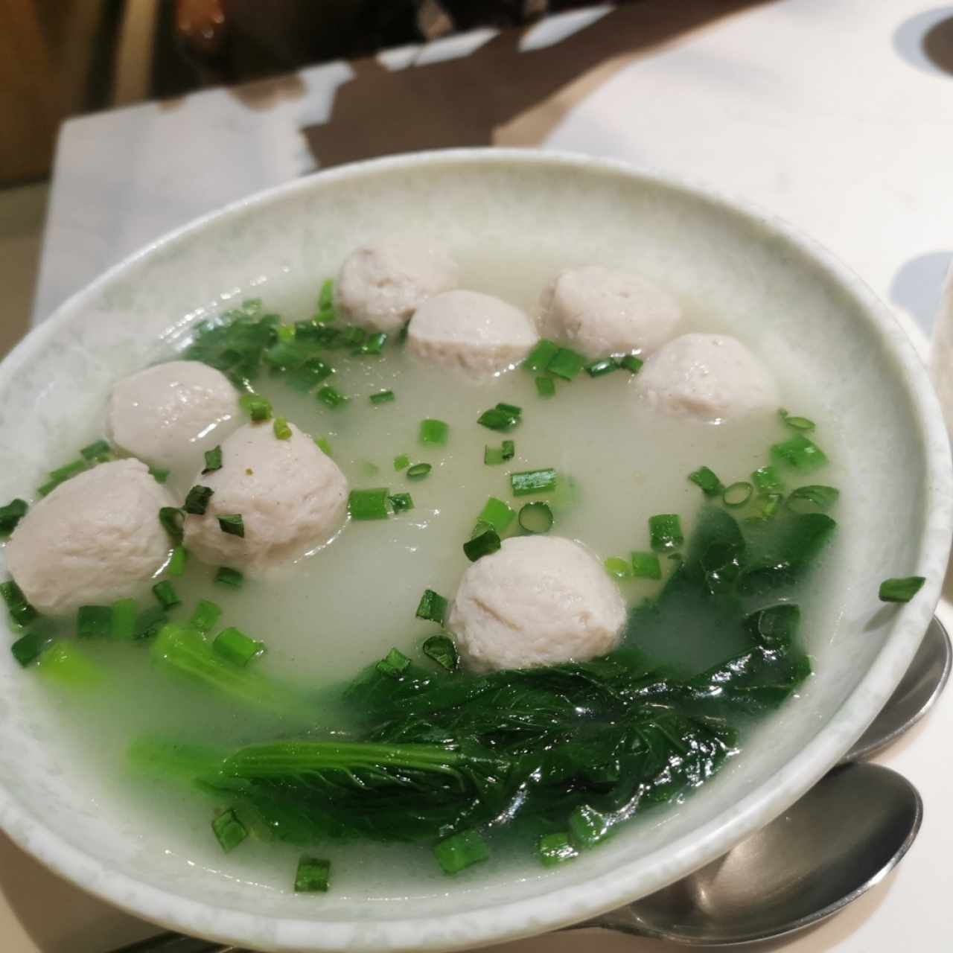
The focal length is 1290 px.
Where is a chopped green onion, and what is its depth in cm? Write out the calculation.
Pixel: (799, 453)
Endpoints: (771, 448), (826, 459)
Size in the image = √((826 - 771)² + (459 - 448)²) = 56 px
Actual size ≈ 1.3 cm
Distance = focal length × actual size / size in the image = 1290 × 1.3 / 56 = 29.9 cm
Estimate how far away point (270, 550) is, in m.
0.29
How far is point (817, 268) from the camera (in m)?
0.31
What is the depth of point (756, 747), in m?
0.25
